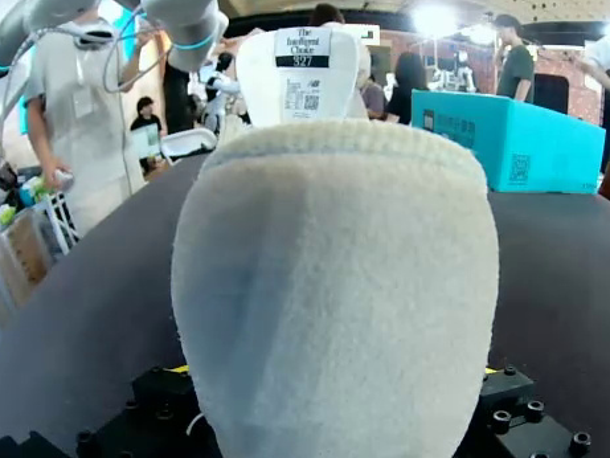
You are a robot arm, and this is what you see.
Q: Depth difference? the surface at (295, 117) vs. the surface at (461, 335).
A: 12.5 centimetres
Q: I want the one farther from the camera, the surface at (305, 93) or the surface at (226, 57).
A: The surface at (226, 57)
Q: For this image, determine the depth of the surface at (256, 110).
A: 15.9 centimetres
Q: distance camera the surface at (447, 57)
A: 374.8 centimetres
